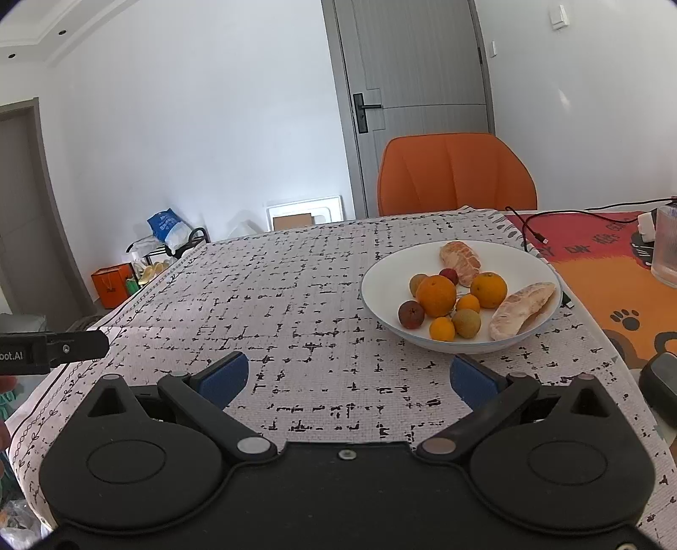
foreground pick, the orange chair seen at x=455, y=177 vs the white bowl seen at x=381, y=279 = white bowl
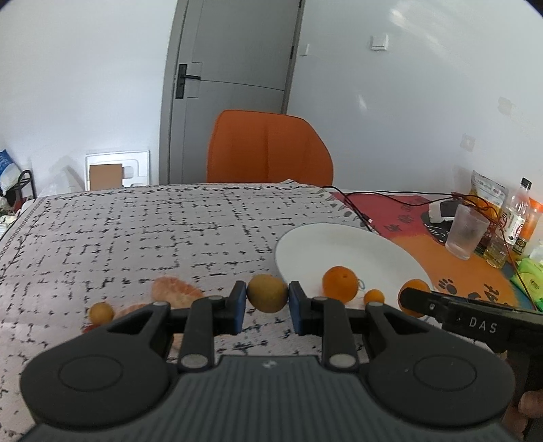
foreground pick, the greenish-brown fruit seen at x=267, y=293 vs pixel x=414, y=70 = greenish-brown fruit seen at x=267, y=293
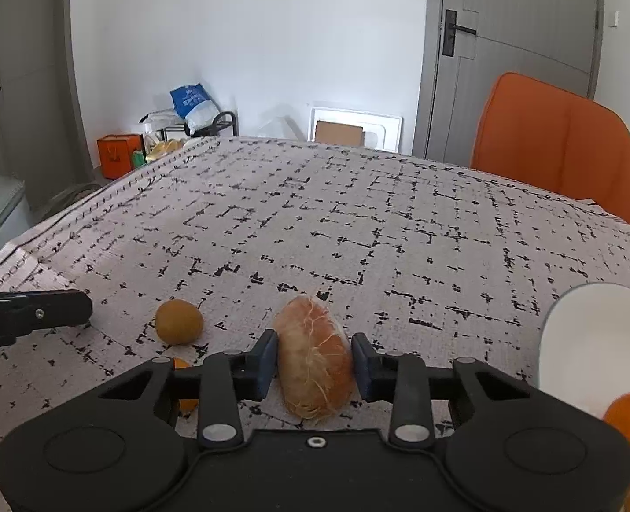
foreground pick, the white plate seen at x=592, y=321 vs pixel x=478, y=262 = white plate seen at x=592, y=321
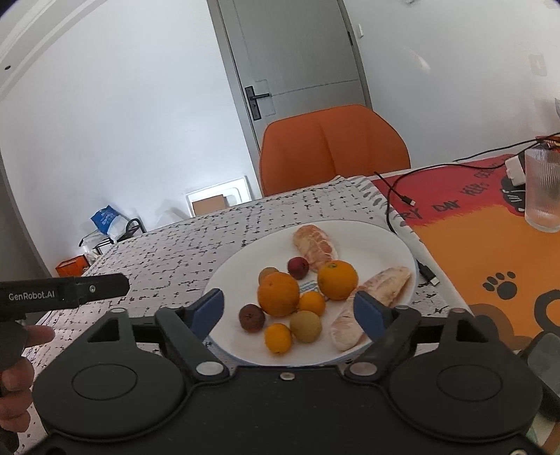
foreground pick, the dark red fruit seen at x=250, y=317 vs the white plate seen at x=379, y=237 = dark red fruit
